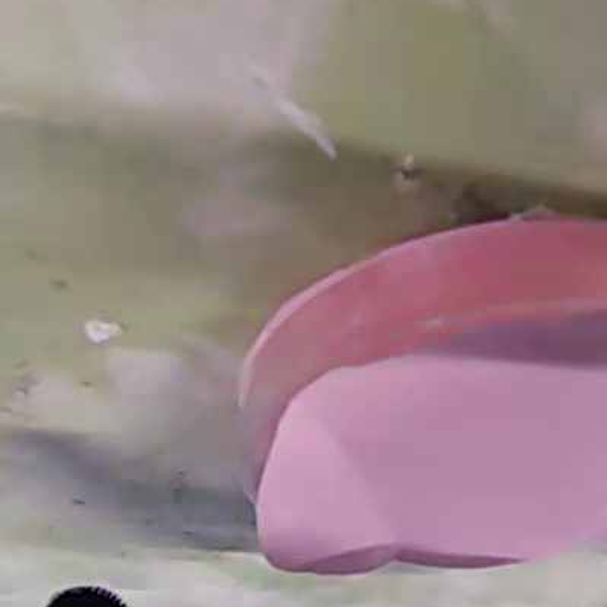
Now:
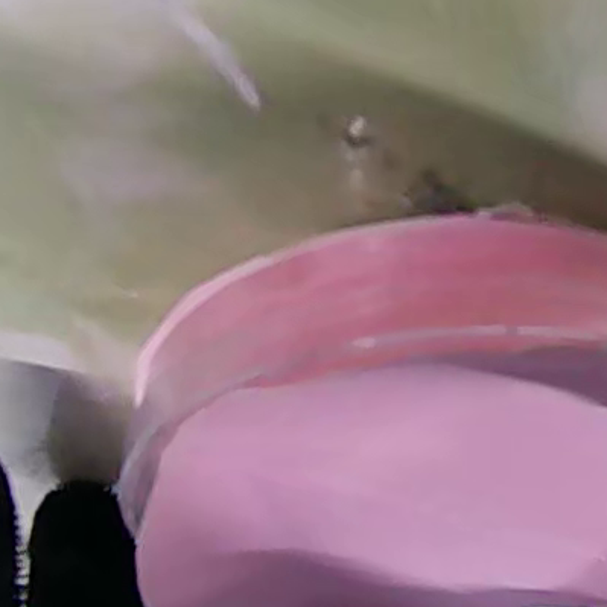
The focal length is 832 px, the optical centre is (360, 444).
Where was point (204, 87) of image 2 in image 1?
[292, 146]
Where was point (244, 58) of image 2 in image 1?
[323, 123]
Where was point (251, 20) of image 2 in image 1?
[331, 98]
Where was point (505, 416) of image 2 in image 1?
[547, 380]
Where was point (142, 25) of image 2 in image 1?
[247, 108]
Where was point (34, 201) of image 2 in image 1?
[162, 245]
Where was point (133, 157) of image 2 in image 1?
[239, 204]
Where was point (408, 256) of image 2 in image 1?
[458, 258]
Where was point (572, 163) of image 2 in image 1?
[583, 172]
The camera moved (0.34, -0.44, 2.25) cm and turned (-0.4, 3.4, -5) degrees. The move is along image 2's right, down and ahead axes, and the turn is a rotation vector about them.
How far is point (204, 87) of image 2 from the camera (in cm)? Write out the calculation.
Same point in image 1: (292, 146)
Lens distortion: small
Without the rotation = (292, 146) rotated by (0.4, -3.4, 5) degrees = (269, 131)
Shift in x = 269 - 204 = 65 px
Pixels from centre = 269 - 360 = -91 px
Depth = (focal length * move right - pixels from centre * move ahead) / shift = (832 * 0.34 - (-91) * 2.25) / 65 = (282.88 - (-204.75)) / 65 = 487.63 / 65 = 7.5 cm
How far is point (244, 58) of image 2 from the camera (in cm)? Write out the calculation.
Same point in image 1: (323, 123)
Lens distortion: small
Without the rotation = (323, 123) rotated by (0.4, -3.4, 5) degrees = (302, 111)
Shift in x = 302 - 244 = 58 px
Pixels from centre = 302 - 360 = -58 px
Depth = (focal length * move right - pixels from centre * move ahead) / shift = (832 * 0.34 - (-58) * 2.25) / 58 = (282.88 - (-130.5)) / 58 = 413.38 / 58 = 7.1 cm
